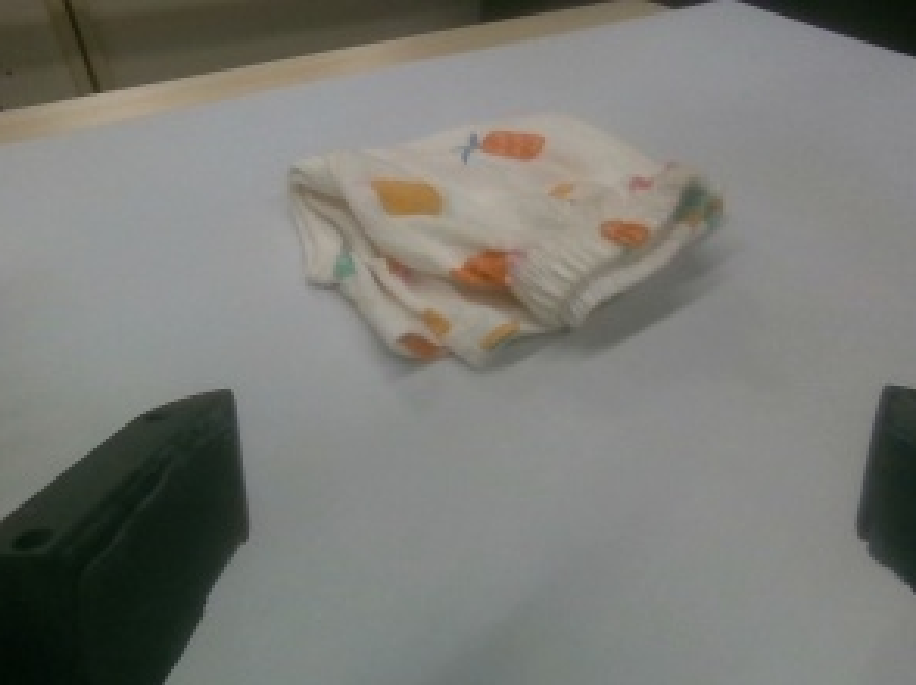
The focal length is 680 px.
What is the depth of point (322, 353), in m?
0.225
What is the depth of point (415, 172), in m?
0.284
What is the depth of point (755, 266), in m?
0.276
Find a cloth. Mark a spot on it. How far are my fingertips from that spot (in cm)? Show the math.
Where the fingertips would meet: pixel (541, 418), depth ≈ 11.4 cm
Cloth: pixel (481, 228), depth ≈ 24.4 cm
Ahead = object depth - fingertip depth = 24.4 - 11.4 = 13.0 cm
Right of the fingertips ≈ -1.1 cm
Down from the fingertips ≈ -6.0 cm
Distance = √(ahead² + right² + down²) = √(13.0² + (-1.1)² + (-6.0)²) = 14.4 cm
